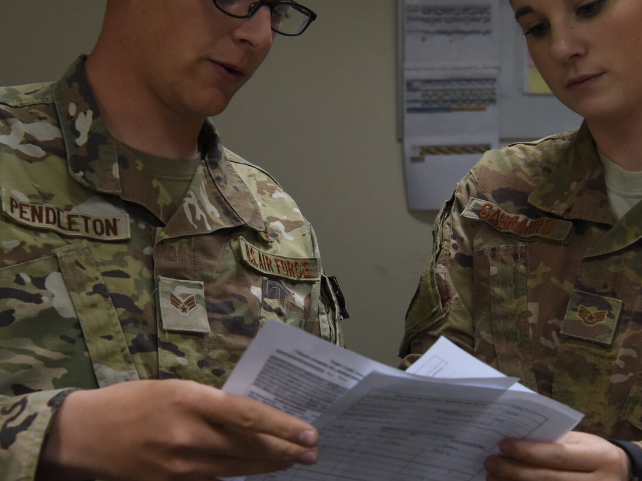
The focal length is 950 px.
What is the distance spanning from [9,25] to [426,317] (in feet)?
7.02

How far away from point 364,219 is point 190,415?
2387 mm

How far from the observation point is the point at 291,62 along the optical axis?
3.07m

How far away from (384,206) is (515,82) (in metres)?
0.58

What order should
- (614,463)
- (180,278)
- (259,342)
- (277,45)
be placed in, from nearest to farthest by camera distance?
(259,342) < (614,463) < (180,278) < (277,45)

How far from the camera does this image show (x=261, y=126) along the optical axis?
309 cm

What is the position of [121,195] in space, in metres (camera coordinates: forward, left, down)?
(1.22, 0.26, -0.06)

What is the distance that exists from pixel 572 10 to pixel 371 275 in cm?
190

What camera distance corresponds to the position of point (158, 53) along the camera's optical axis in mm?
1220

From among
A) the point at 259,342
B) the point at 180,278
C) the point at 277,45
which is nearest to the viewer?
the point at 259,342

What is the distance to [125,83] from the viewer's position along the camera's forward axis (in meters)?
1.28

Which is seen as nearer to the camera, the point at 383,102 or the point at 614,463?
the point at 614,463

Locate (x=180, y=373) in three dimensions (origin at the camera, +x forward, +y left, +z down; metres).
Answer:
(1.19, 0.18, 0.17)

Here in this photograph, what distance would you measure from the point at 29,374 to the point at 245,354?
478 mm

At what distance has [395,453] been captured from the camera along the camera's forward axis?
0.91 meters

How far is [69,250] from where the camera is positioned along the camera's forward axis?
1162mm

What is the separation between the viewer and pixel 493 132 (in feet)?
10.1

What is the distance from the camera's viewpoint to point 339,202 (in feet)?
10.2

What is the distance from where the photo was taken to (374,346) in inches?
124

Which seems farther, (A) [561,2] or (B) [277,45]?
(B) [277,45]

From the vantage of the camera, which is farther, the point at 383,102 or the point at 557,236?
the point at 383,102

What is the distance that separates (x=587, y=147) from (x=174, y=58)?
63cm

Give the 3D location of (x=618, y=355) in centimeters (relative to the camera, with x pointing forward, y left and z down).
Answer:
(127, -40, 15)
